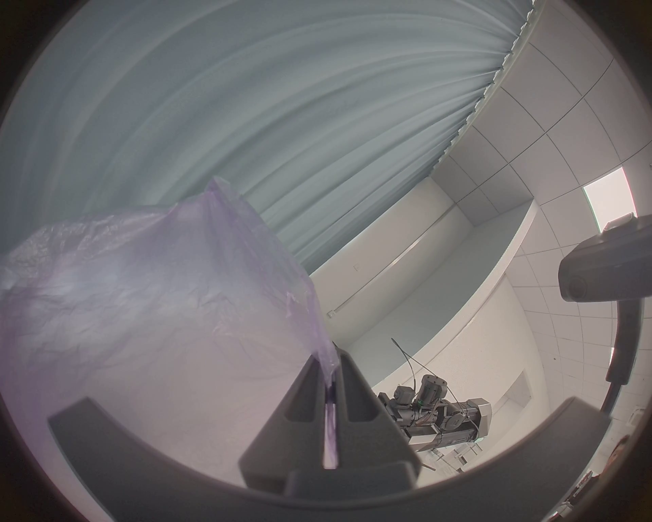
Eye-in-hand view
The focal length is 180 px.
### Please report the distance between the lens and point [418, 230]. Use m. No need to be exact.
2.2

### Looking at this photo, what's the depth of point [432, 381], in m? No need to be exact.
0.3

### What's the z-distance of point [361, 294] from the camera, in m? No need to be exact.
2.2

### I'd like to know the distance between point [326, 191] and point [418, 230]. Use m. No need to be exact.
1.8

